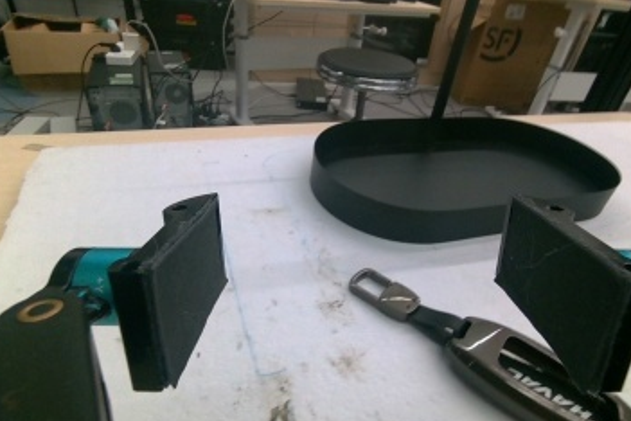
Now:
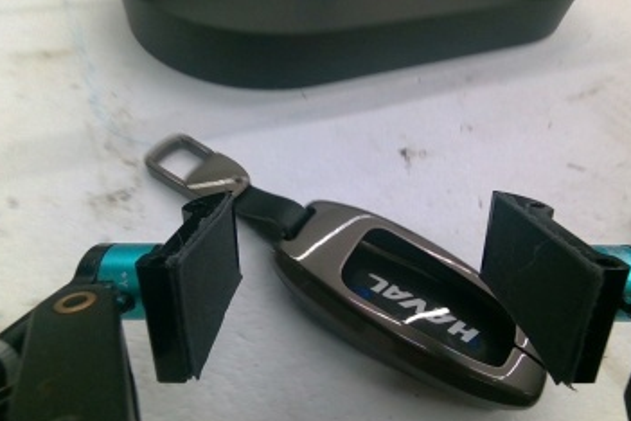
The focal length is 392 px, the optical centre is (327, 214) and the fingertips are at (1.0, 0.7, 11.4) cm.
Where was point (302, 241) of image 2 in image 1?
[469, 339]
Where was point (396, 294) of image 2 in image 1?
[529, 382]
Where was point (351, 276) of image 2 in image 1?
[502, 365]
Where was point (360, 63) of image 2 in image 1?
[471, 229]
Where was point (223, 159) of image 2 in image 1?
[400, 286]
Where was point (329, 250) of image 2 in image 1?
[486, 347]
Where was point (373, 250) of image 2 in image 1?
[507, 355]
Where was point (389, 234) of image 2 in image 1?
[519, 342]
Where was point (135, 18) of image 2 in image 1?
[320, 189]
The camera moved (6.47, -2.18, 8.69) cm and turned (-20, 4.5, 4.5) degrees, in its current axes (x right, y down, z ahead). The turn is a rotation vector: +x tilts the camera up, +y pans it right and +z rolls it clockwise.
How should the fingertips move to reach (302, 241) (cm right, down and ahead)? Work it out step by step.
In image 1: (469, 339)
Lens distortion: small
Without the rotation = (469, 339) rotated by (20, -4.5, -4.5) degrees = (433, 187)
Disparity in x = 433 − 302 = 131 px
Pixels from centre = 433 − 327 = 106 px
Depth = (focal length × move right − pixels from centre × move ahead) ÷ disparity = (392 × 6.47 − 106 × 8.69) ÷ 131 = (2536.24 − 921.14) ÷ 131 = 1615.1 ÷ 131 = 12.3 cm
Right of the camera = (x − centre x) × depth ÷ focal length = (302 − 327) × 12.3 ÷ 392 = -0.8 cm
Down from the camera = (y − centre y) × depth ÷ focal length = (241 − 214) × 12.3 ÷ 392 = 0.8 cm
From the fingertips = (right, down, depth) − fingertips = (-0.8, 0.8, 12.3) − (1.0, 0.7, 11.4) = (-1.8, 0.1, 0.9) cm
Would the fingertips close on that exact spot? maybe
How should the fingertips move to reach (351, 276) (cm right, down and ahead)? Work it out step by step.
In image 1: (502, 365)
Lens distortion: small
Without the rotation = (502, 365) rotated by (20, -4.5, -4.5) degrees = (462, 208)
Disparity in x = 462 − 351 = 111 px
Pixels from centre = 462 − 327 = 135 px
Depth = (focal length × move right − pixels from centre × move ahead) ÷ disparity = (392 × 6.47 − 135 × 8.69) ÷ 111 = (2536.24 − 1173.15) ÷ 111 = 1363.09 ÷ 111 = 12.3 cm
Right of the camera = (x − centre x) × depth ÷ focal length = (351 − 327) × 12.3 ÷ 392 = 0.8 cm
Down from the camera = (y − centre y) × depth ÷ focal length = (276 − 214) × 12.3 ÷ 392 = 1.9 cm
From the fingertips = (right, down, depth) − fingertips = (0.8, 1.9, 12.3) − (1.0, 0.7, 11.4) = (-0.2, 1.2, 0.9) cm
Would the fingertips close on that exact spot? maybe
